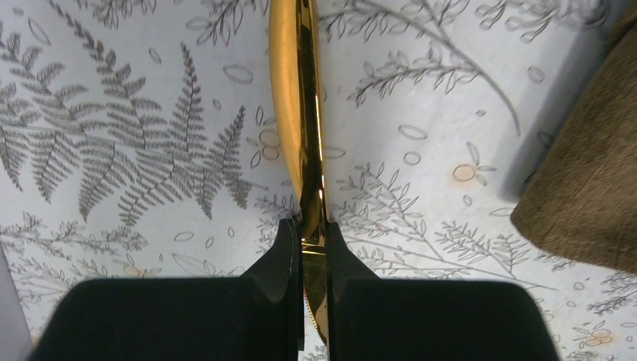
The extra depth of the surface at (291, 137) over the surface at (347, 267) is 2.8 cm.
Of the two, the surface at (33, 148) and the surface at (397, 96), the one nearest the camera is the surface at (397, 96).
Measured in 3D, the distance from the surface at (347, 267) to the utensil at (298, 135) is 5.1 cm.
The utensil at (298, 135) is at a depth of 11.6 cm.
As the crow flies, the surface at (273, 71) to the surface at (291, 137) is 2.3 cm.
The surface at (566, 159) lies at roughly 10.2 cm from the camera.
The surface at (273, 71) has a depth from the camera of 10.5 cm.
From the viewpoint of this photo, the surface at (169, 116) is 12.4 cm away.
